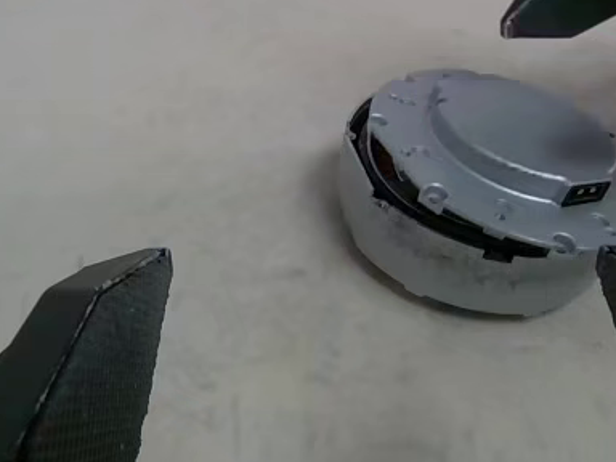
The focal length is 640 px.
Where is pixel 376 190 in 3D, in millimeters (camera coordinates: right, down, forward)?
(20, -12, 184)

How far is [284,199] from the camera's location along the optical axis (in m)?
0.22

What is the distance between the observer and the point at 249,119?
0.25m

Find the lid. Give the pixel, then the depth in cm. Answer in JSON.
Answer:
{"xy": [507, 156], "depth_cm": 18.0}

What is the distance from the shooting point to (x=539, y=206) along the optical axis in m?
0.18

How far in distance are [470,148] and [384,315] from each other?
56mm

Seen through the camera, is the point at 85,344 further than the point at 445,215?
No

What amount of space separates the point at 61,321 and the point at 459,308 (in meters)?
0.15

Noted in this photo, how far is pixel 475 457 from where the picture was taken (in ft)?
0.54

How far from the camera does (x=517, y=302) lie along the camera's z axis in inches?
7.18

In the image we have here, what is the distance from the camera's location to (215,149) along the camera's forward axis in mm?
237

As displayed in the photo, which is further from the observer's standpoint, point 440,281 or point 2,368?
point 440,281

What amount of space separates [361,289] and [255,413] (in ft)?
0.18

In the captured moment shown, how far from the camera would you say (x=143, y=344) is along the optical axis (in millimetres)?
88

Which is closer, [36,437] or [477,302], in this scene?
[36,437]

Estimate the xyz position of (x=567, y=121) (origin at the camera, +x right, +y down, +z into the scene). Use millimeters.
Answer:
(83, -35, 201)

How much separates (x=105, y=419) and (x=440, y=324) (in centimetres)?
13.7

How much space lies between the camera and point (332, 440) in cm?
16.4
